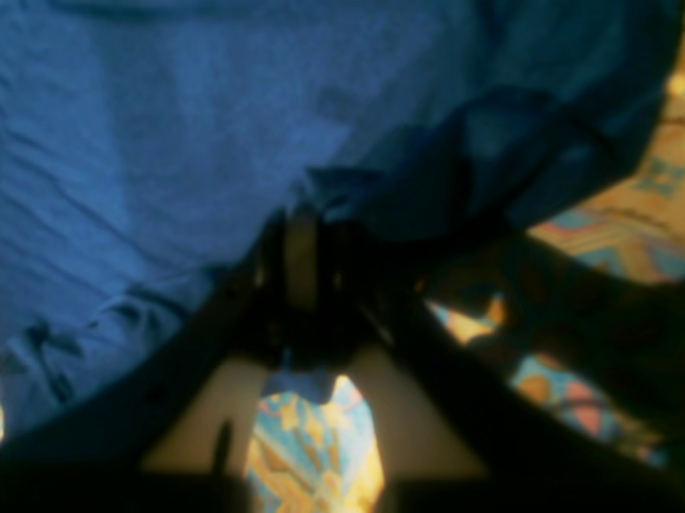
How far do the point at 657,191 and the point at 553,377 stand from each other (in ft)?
0.207

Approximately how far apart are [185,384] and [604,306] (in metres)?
0.118

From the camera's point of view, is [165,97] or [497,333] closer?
[497,333]

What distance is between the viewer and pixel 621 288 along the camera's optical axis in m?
0.118

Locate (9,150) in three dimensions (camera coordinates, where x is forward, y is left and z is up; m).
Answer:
(0.319, 0.293, 0.093)

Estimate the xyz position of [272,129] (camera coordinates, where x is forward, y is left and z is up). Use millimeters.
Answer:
(188, 34, 62)

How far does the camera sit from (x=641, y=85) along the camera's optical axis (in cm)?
10.9

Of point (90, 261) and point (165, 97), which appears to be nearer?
point (165, 97)

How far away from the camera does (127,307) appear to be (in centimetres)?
24.5

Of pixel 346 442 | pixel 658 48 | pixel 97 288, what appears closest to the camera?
pixel 658 48

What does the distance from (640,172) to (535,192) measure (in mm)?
26

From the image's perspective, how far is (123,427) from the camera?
0.050 metres

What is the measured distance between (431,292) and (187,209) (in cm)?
15.2

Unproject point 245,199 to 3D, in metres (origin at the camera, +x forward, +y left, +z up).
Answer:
(0.203, 0.052, 0.030)

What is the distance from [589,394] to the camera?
0.410 feet

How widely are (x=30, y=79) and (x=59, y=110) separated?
0.049 m

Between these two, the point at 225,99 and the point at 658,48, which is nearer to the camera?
the point at 658,48

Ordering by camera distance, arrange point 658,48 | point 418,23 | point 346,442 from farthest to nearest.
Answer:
1. point 346,442
2. point 418,23
3. point 658,48

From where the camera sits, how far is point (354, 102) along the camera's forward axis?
166 millimetres

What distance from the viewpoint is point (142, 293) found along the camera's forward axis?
0.242 meters

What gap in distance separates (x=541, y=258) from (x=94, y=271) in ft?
0.957

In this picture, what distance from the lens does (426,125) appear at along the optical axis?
0.465 ft

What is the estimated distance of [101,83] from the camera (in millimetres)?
244
